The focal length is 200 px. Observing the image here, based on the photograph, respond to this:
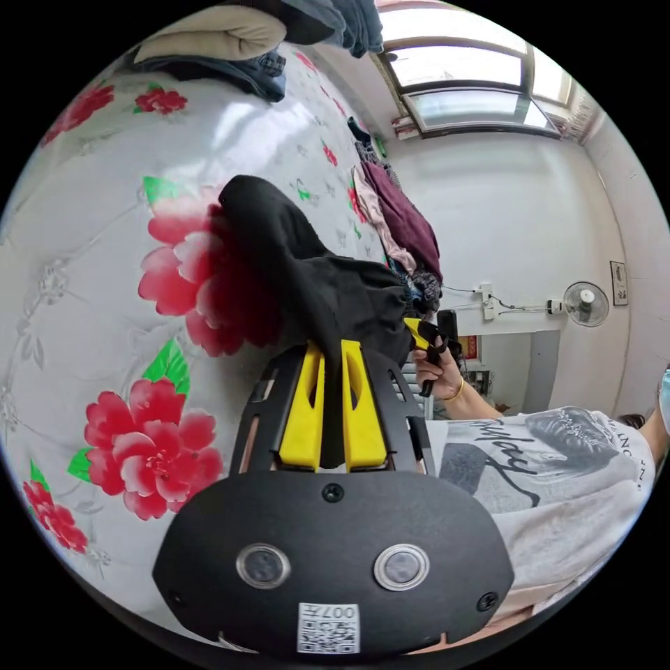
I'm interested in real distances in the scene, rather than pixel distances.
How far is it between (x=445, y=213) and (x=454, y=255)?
17.60 inches

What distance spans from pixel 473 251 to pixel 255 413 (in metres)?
2.129

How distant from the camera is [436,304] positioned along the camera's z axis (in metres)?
0.978

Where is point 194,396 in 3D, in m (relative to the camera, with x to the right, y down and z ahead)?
(-0.129, 0.050, 0.146)

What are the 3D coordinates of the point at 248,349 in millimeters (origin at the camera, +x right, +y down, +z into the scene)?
(-97, 10, 204)

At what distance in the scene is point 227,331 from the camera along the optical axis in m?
0.183

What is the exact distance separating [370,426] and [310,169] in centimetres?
51.0

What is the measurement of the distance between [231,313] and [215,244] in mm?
78

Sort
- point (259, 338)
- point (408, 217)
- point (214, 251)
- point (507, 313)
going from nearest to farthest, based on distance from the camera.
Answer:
1. point (214, 251)
2. point (259, 338)
3. point (408, 217)
4. point (507, 313)

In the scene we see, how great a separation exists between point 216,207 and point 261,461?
24.9 cm

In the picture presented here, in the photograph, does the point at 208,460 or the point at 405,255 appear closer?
the point at 208,460

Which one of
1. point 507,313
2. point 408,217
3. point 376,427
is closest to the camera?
point 376,427

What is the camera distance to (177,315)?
140 mm

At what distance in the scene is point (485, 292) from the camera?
151.0cm

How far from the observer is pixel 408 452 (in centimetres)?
6.2

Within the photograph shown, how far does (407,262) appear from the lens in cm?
88.0

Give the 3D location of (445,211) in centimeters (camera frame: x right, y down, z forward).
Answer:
(107.3, -127.4, 151.9)

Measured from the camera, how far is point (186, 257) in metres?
0.147

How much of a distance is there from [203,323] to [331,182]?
49.7 cm

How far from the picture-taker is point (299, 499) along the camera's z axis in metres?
0.044

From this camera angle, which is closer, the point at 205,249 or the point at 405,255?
the point at 205,249

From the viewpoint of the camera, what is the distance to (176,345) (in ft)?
0.453
